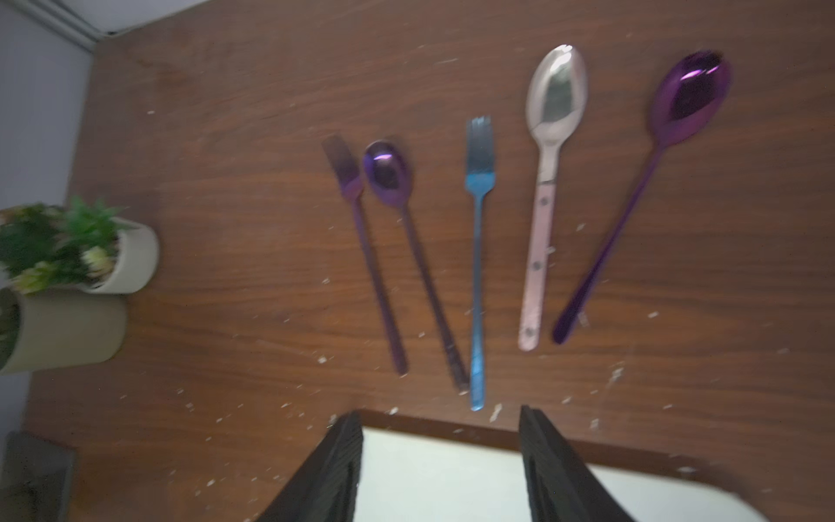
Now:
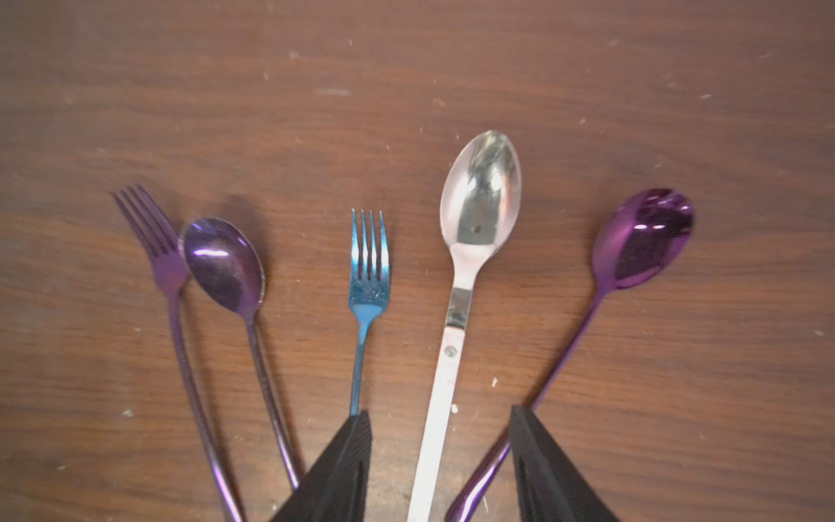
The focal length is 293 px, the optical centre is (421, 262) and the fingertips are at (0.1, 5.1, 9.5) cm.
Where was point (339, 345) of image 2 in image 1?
[461, 217]
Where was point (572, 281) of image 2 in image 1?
[636, 144]
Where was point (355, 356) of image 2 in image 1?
[473, 221]
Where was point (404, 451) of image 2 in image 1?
[514, 285]
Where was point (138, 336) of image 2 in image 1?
[331, 231]
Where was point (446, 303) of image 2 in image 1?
[536, 175]
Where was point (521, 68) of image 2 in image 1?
[579, 8]
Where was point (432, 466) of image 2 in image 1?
[538, 288]
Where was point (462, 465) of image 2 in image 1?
[561, 290]
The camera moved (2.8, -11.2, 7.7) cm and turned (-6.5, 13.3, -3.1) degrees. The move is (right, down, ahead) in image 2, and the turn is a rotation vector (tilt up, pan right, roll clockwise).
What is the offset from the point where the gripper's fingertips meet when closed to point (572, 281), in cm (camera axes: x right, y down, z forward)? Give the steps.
In image 1: (636, 144)
Lens distortion: small, but non-square pixels can throw off triangulation
Depth ≈ 16.7 cm
Right of the camera = (x - centre x) * depth / focal length = (572 - 421) * 16.7 / 293 = 8.6 cm
Down from the camera = (y - centre y) * depth / focal length = (281 - 262) * 16.7 / 293 = 1.1 cm
From the fingertips = (right, down, depth) - fingertips = (8.6, 1.1, 16.7) - (0.1, 5.1, 9.5) = (8.5, -4.0, 7.2) cm
Between the fingers? no
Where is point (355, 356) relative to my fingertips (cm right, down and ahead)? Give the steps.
In image 1: (473, 221)
Lens distortion: small
Corrected for the turn = (473, 221) rotated by (6.5, -13.3, 3.1) degrees = (408, 188)
Shift in y = 188 - 356 = -168 px
Pixels from centre = 188 - 262 = -74 px
Depth = (focal length * move down - pixels from centre * move ahead) / shift = (293 * (-11.2) - (-74) * 7.7) / (-168) = (-3281.6 - (-569.8)) / (-168) = -2711.8 / (-168) = 16.1 cm
Right of the camera ≈ -3.7 cm
Down from the camera ≈ 4.8 cm
From the fingertips = (right, down, depth) - fingertips = (-3.7, 4.8, 16.1) - (0.1, 5.1, 9.5) = (-3.8, -0.3, 6.6) cm
Between the fingers? no
